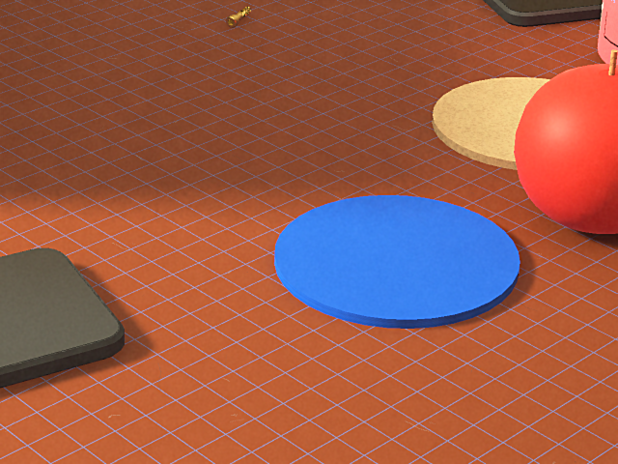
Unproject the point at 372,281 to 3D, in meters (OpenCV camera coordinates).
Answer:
(0.024, 0.019, 0.630)

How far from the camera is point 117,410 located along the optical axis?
1.842 feet

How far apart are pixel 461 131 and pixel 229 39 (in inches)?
6.23

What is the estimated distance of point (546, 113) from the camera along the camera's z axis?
0.647 metres

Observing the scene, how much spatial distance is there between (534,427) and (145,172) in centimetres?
23.6

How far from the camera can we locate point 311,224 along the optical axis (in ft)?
2.193

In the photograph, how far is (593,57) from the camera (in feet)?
2.730

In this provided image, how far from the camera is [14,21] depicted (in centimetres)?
86.0

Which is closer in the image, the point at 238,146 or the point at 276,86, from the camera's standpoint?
the point at 238,146

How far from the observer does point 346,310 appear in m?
0.612

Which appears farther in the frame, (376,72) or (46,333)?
(376,72)

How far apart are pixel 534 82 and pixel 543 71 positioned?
0.025 m

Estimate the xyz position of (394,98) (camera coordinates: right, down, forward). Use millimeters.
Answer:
(41, -64, 786)

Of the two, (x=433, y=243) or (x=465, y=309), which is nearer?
(x=465, y=309)

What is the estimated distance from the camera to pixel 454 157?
0.732m

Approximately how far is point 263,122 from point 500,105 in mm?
113

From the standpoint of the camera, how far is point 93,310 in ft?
1.972
